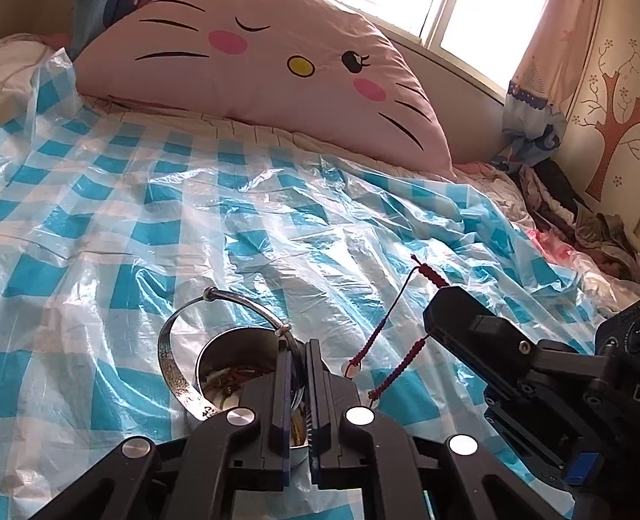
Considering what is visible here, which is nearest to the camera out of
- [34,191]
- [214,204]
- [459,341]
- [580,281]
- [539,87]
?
[459,341]

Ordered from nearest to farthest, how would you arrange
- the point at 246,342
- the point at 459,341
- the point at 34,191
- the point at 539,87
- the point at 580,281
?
the point at 459,341 → the point at 246,342 → the point at 34,191 → the point at 580,281 → the point at 539,87

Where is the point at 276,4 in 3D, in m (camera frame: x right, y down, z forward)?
(-0.100, -0.678, 0.701)

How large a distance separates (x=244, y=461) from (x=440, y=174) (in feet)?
3.349

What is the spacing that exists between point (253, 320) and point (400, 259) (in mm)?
284

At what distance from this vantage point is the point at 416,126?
892 millimetres

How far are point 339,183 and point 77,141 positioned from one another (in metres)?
0.539

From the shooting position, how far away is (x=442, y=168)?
95.9 centimetres

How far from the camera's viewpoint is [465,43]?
115.1cm

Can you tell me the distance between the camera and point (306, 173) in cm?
69.9

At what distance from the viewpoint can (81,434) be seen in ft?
0.474

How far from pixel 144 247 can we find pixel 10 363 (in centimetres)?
19.0

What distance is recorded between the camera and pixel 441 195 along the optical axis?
78.2 cm

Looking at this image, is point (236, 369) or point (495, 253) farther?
point (495, 253)

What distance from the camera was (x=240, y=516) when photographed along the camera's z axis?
0.511ft

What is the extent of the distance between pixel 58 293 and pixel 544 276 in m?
0.742

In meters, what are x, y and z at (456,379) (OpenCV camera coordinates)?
(0.138, 0.118, 0.304)

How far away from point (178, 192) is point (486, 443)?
497mm

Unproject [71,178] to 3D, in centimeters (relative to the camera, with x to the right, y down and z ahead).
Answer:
(-35.3, -12.0, 37.6)

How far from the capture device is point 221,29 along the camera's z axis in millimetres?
665

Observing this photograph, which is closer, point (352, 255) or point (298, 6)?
point (352, 255)

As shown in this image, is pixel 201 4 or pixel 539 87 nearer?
pixel 201 4

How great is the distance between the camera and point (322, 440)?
0.074 meters
